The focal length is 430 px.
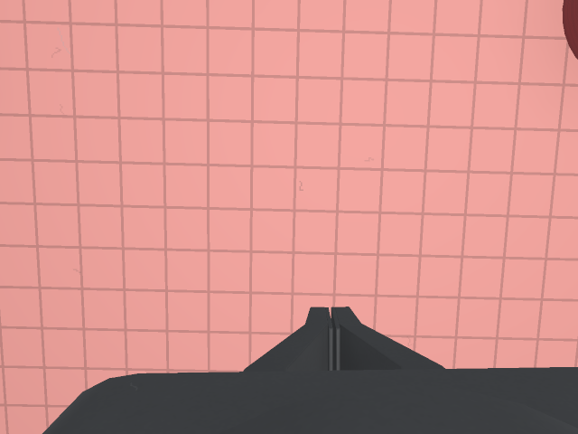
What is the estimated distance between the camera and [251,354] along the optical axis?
0.224m

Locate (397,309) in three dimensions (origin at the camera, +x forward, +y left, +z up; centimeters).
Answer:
(21.8, -5.6, -4.8)

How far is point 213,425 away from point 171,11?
7.79 inches

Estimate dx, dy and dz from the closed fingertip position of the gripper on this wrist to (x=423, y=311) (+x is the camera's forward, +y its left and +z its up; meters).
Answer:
(0.071, -0.055, -0.008)

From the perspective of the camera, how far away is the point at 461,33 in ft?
0.653

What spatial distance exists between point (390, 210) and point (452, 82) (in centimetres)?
6.8

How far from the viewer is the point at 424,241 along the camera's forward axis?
21.3cm

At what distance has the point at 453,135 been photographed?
205mm

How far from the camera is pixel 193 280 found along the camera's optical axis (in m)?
0.219

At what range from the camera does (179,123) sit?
0.687 feet

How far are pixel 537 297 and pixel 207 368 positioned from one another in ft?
0.577

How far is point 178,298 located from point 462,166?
158 mm

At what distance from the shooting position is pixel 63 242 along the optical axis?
0.219 meters

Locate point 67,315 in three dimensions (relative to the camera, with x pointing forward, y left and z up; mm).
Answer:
(224, 114, -51)

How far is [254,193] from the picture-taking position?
0.697 ft

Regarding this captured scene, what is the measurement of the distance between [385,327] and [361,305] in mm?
17

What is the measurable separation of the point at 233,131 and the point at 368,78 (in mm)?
70

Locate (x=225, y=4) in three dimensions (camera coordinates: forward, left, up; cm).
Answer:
(20.1, 3.0, 10.0)

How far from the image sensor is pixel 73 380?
229 mm
